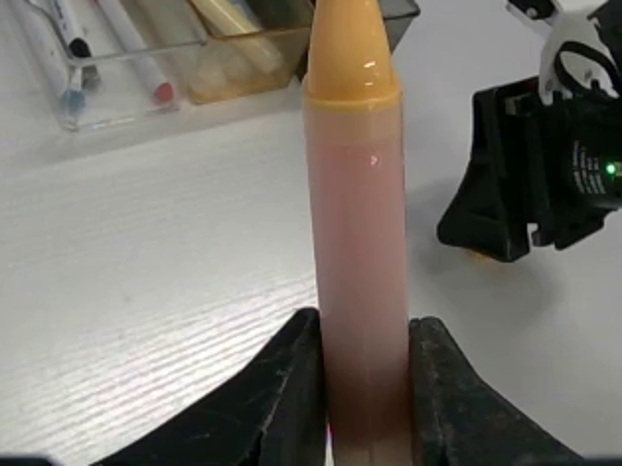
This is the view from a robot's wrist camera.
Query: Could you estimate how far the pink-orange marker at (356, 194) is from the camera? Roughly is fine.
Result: The camera is separated from the pink-orange marker at (356, 194) by 4 inches.
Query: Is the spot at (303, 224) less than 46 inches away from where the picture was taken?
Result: yes
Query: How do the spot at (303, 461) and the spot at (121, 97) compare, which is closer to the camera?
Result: Looking at the spot at (303, 461) and the spot at (121, 97), the camera sits closer to the spot at (303, 461).
